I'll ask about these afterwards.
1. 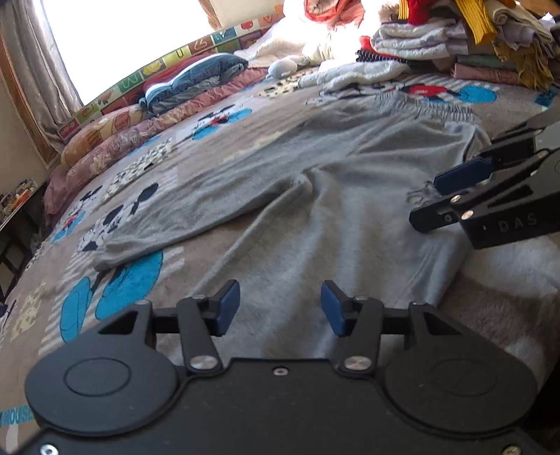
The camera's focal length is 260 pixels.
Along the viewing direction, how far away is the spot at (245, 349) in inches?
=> Approx. 6.1 in.
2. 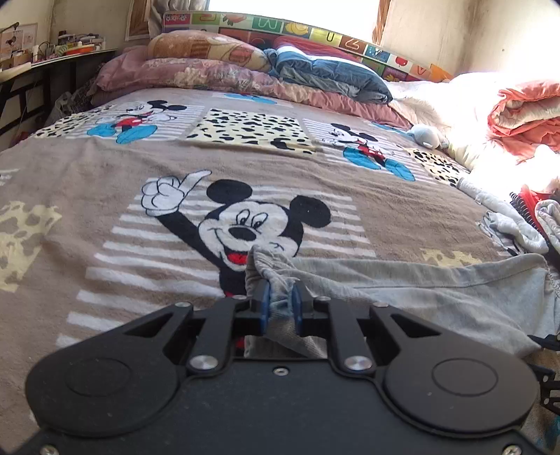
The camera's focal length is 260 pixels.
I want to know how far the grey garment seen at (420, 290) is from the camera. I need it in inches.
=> Approx. 9.1 in.
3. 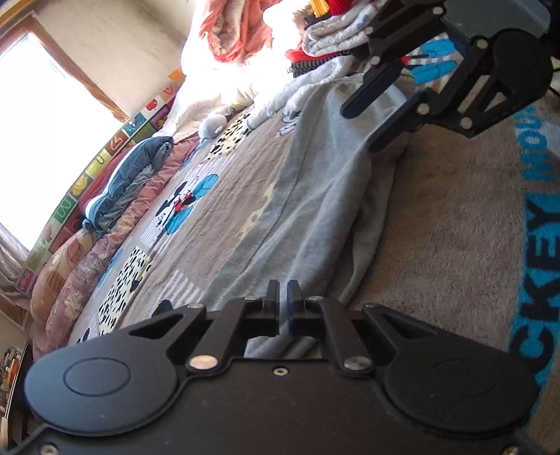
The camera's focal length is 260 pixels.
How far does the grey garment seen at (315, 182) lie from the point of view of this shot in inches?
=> Approx. 11.0 in.
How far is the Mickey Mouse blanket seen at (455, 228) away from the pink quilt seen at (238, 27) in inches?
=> Approx. 37.7 in.
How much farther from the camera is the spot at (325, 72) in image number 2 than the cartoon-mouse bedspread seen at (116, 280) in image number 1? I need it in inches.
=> 28.4 in.
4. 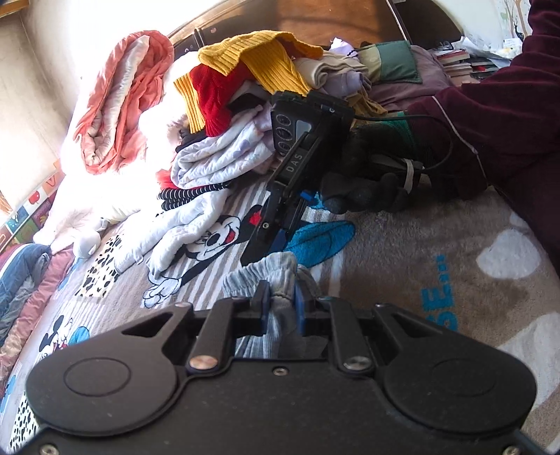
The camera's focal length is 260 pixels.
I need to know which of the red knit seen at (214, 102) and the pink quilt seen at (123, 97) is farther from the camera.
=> The pink quilt.
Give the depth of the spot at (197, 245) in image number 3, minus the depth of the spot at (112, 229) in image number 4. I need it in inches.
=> -17.2 in.
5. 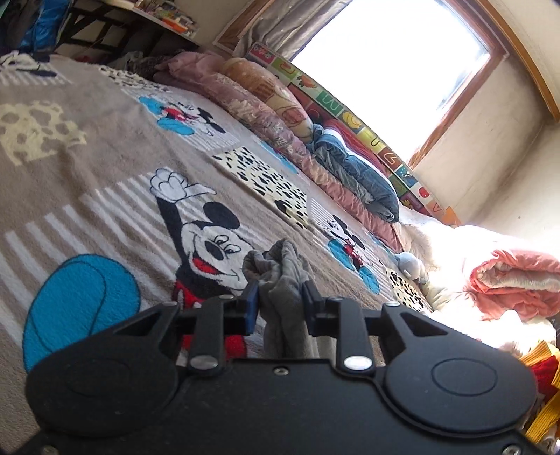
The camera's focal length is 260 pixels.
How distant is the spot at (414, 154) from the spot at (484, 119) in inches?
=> Approx. 28.3 in.
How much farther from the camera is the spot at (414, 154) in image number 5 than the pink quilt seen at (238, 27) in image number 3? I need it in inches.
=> 33.0 in.
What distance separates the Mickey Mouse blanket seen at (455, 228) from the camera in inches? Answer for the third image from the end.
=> Approx. 5.9 in.
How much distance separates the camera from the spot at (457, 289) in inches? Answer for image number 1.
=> Approx. 5.4 in.
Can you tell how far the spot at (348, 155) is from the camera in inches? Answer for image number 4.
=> Approx. 9.8 in.
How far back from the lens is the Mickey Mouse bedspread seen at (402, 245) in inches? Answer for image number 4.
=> Approx. 10.3 in.
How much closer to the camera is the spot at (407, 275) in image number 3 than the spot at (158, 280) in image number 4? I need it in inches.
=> 10.7 in.
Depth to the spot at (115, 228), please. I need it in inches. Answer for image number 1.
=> Approx. 16.1 in.
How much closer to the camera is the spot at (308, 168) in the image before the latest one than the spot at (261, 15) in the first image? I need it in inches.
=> 47.2 in.
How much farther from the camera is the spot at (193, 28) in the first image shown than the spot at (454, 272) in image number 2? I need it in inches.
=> 41.1 in.
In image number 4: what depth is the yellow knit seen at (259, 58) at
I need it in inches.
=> Approx. 15.4 in.
